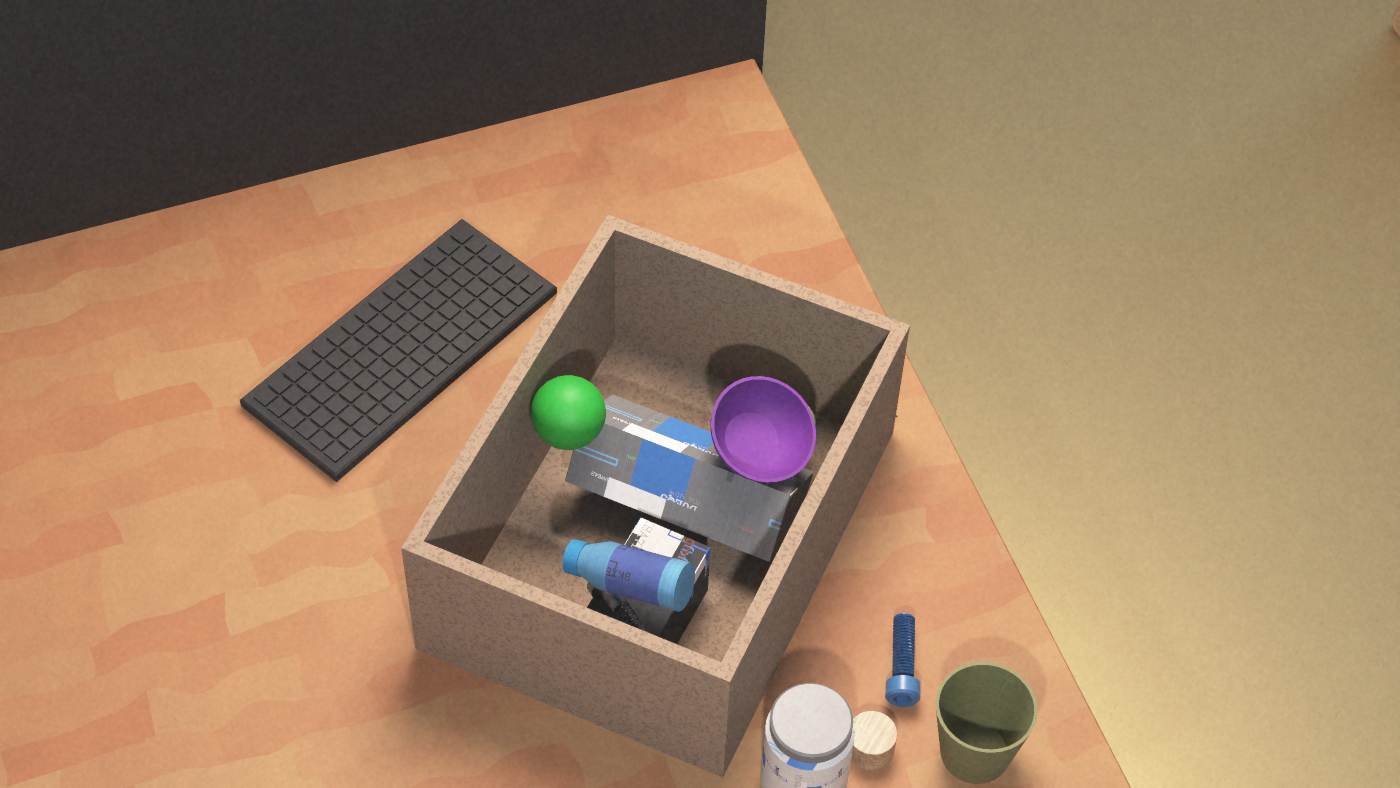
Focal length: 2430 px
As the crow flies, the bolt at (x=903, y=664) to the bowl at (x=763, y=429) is 0.25 metres.
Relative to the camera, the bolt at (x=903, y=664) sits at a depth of 2.14 metres.
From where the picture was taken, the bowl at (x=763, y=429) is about 2.19 metres away.
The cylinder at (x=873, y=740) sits 2.09 metres from the camera.
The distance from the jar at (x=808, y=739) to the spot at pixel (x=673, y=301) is 0.48 metres.
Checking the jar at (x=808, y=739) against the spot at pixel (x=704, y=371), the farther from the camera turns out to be the spot at pixel (x=704, y=371).
